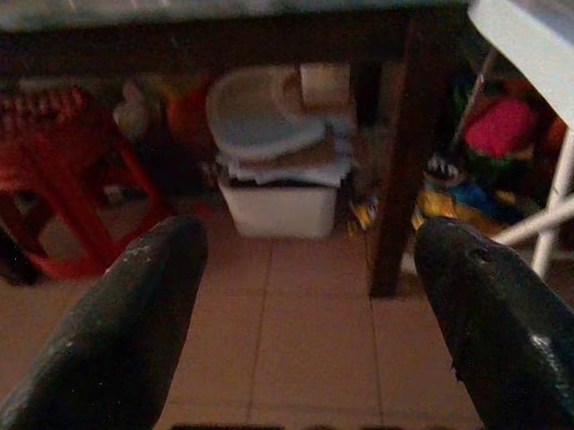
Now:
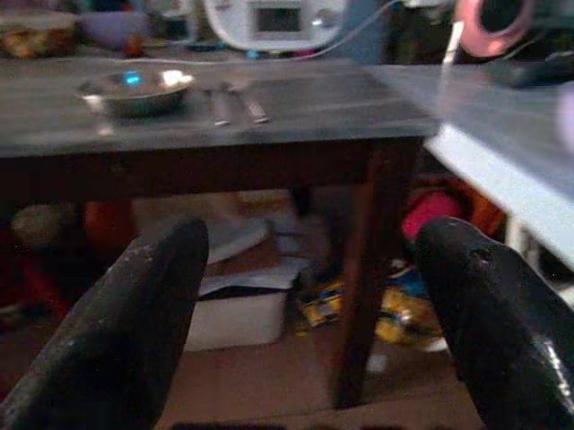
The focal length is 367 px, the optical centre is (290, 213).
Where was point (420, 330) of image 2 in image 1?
hidden
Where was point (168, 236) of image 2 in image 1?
on the gripper
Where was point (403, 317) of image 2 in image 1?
hidden
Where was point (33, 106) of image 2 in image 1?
out of view
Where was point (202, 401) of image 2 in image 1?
[256, 275]
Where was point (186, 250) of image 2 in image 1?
on the gripper
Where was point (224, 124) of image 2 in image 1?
out of view
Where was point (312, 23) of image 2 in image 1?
out of view
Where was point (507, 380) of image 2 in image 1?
on the gripper
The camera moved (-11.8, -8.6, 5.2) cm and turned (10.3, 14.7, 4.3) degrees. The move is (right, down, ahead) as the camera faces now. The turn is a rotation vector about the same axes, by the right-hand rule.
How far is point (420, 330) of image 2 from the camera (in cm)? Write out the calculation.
Same point in image 1: hidden, so can't triangulate
Depth by eye ≈ 95.6 cm
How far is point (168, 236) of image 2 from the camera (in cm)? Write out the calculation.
Same point in image 1: it moves with the camera, so can't triangulate
Depth by eye ≈ 7.9 cm
